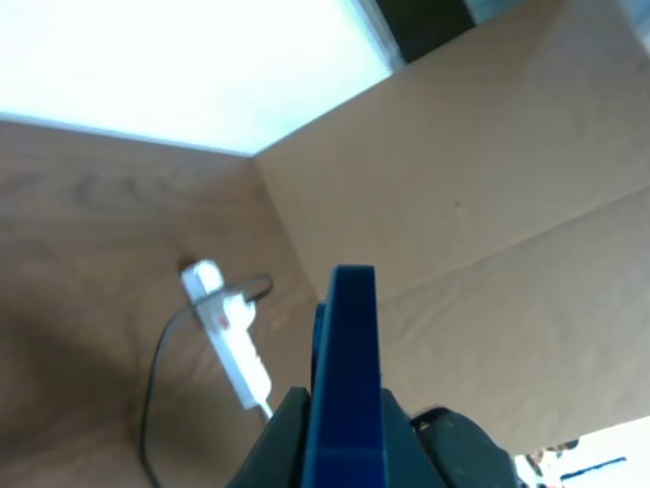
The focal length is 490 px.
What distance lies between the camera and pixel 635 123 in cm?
83.4

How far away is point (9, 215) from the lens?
471 mm

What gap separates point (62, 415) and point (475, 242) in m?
0.755

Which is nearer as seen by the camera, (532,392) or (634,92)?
(634,92)

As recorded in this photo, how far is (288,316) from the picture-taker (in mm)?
921

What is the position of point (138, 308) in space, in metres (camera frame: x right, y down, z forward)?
(-0.216, 0.075, 0.575)

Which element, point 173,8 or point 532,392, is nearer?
point 173,8

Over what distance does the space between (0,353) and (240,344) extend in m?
0.318

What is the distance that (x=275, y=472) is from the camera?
2.46 inches

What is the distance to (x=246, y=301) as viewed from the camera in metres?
0.681

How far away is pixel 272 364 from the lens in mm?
793

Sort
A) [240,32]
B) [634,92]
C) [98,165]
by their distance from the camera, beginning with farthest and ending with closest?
[634,92] → [98,165] → [240,32]

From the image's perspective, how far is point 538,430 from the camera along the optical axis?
953 mm

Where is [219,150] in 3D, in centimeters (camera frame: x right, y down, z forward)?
(-20.5, -18.2, 96.4)

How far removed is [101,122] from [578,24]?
80.6cm

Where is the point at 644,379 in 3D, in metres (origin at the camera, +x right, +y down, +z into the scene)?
(0.598, 0.253, 0.883)

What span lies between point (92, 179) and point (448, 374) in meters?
0.752

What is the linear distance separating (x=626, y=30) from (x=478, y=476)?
2.904ft

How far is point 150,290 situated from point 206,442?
193 millimetres

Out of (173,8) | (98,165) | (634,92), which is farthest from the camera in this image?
(634,92)

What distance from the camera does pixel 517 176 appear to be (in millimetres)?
912

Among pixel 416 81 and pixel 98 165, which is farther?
pixel 416 81

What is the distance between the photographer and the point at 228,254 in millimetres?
821
